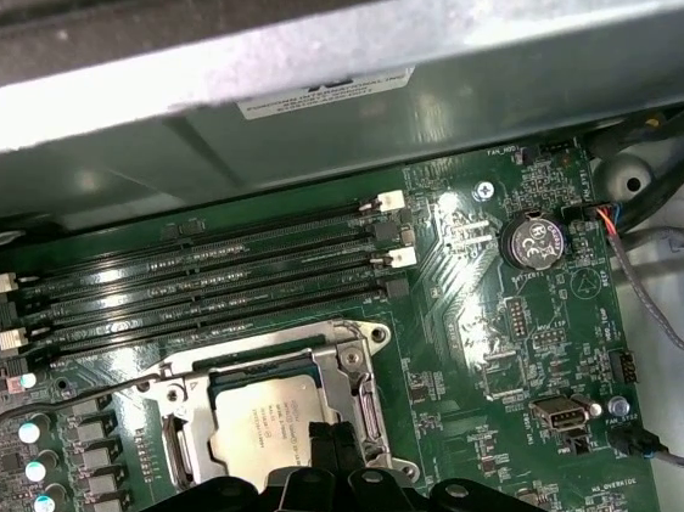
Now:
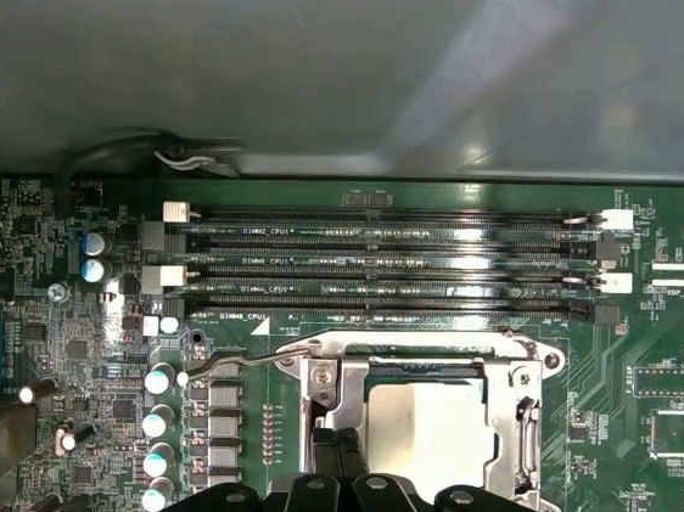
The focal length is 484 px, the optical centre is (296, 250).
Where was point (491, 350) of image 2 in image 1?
[321, 338]
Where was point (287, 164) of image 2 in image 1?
[102, 215]
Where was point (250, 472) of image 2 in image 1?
[136, 492]
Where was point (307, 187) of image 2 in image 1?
[126, 231]
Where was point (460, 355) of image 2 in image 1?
[296, 348]
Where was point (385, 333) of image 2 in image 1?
[224, 344]
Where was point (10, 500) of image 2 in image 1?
out of view
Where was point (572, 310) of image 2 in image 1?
[382, 287]
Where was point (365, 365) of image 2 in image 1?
[206, 377]
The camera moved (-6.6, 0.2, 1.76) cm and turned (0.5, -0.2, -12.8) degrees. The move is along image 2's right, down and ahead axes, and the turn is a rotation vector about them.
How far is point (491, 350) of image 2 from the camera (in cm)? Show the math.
In image 1: (321, 338)
Lens distortion: small
With the camera's turn undone = (321, 338) rotated by (-0.5, 0.2, 12.8) degrees = (302, 346)
Shift in x = 302 - 491 = -189 px
Pixels from centre = 302 - 296 = 6 px
Depth = (focal length × move right - pixels from centre × move ahead) / shift = (484 × (-6.6) - 6 × 1.76) / (-189) = (-3194.4 - 10.56) / (-189) = -3204.96 / (-189) = 17.0 cm
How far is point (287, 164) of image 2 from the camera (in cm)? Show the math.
In image 1: (102, 215)
Lens distortion: small
With the camera's turn undone = (102, 215) rotated by (-0.5, 0.2, 12.8) degrees = (116, 177)
Shift in x = 116 - 287 = -171 px
Pixels from centre = 116 - 296 = -180 px
Depth = (focal length × move right - pixels from centre × move ahead) / shift = (484 × (-6.6) - (-180) × 1.76) / (-171) = (-3194.4 - (-316.8)) / (-171) = -2877.6 / (-171) = 16.8 cm
